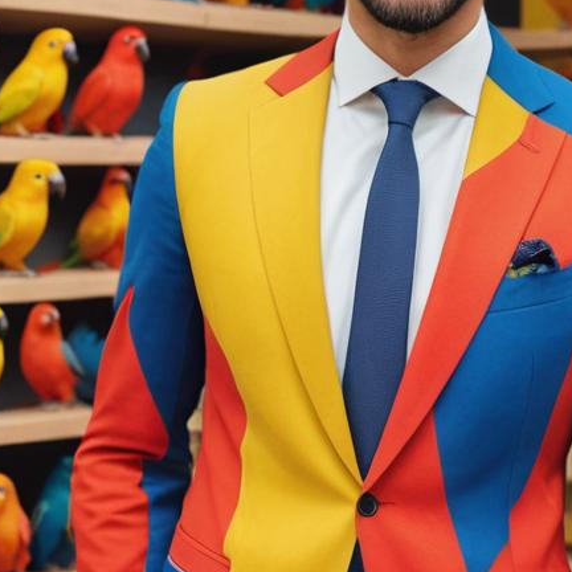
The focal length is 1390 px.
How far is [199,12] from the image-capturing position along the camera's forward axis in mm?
2678

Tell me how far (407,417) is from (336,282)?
152 millimetres

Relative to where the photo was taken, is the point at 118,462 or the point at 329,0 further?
the point at 329,0

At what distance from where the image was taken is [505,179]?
1.25 meters

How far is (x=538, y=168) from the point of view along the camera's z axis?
1.25 meters

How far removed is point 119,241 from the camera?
2.66 meters

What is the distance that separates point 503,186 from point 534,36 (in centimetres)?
166

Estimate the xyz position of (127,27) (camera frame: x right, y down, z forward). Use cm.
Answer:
(-30, -49, 264)

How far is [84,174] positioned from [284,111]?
158 cm

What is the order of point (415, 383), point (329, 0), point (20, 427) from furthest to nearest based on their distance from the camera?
point (329, 0), point (20, 427), point (415, 383)

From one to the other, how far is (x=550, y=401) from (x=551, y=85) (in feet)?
1.03

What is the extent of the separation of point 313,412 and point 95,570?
29 cm

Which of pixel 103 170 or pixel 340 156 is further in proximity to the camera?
pixel 103 170

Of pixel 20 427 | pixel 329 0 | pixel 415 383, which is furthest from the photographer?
pixel 329 0

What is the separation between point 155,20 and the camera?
2.62 meters

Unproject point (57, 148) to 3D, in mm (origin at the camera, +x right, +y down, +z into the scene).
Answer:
(-410, -247, 2537)

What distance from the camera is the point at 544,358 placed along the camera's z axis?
47.6 inches

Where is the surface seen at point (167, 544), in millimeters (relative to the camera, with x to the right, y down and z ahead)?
(-117, 257, 1393)

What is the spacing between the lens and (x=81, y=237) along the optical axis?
8.78 feet

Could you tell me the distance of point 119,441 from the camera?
1377 mm

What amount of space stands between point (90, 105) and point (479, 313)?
1.57m

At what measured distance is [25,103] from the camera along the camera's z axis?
2509mm
